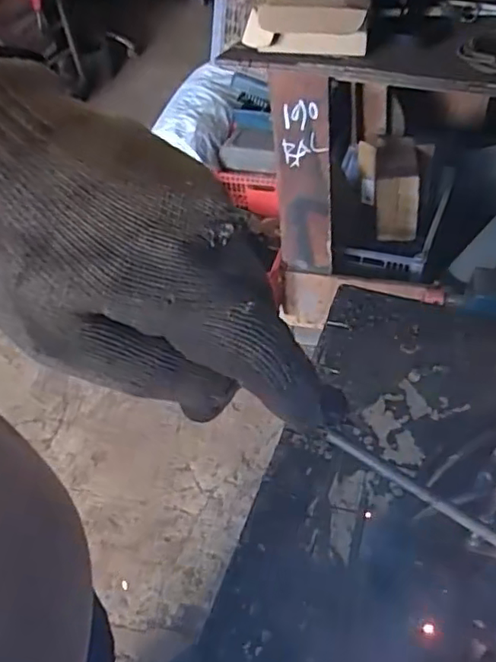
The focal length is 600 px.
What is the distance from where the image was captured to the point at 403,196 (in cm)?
149.8

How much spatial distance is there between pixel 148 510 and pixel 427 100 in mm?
1481

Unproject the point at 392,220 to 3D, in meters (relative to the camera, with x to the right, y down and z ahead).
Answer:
(0.388, -0.295, 1.559)

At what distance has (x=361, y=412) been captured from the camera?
0.40 m

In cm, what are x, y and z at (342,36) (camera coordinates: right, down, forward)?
(16.9, -52.3, 104.7)

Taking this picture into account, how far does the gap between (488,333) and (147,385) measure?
314 millimetres

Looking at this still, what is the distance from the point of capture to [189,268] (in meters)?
0.18

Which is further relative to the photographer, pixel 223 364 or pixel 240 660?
pixel 240 660

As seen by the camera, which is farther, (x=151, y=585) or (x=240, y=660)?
(x=151, y=585)

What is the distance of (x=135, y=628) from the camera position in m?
1.18

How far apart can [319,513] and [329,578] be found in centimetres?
3.9

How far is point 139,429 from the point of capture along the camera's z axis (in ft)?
4.98

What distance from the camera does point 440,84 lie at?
38.91 inches

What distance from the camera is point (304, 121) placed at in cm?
117.9

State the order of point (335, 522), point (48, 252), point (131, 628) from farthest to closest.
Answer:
point (131, 628)
point (335, 522)
point (48, 252)

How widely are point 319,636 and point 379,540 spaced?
0.06 meters

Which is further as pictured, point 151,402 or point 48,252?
point 151,402

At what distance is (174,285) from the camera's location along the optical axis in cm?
18.2

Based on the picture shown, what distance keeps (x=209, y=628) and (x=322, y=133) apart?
1.04 metres

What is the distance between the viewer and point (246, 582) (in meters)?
0.33

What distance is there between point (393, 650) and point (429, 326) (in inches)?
8.92

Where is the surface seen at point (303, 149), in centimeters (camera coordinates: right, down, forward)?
(11.5, -37.4, 122.4)

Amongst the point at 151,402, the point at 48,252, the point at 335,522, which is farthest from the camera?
the point at 151,402
